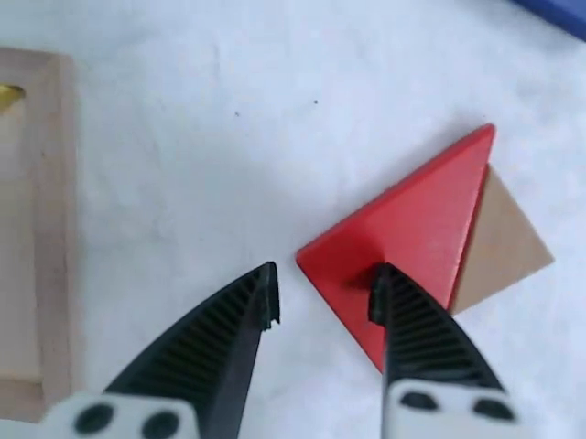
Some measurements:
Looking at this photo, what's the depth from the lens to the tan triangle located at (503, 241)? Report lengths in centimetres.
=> ~13.6 cm
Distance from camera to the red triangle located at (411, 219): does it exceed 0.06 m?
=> yes
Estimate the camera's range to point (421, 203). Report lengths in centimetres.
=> ~13.3 cm
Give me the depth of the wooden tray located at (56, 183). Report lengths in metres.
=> ~0.138 m
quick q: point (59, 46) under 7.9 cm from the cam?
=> no
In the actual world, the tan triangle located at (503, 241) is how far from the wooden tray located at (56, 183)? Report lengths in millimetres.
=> ~148 mm
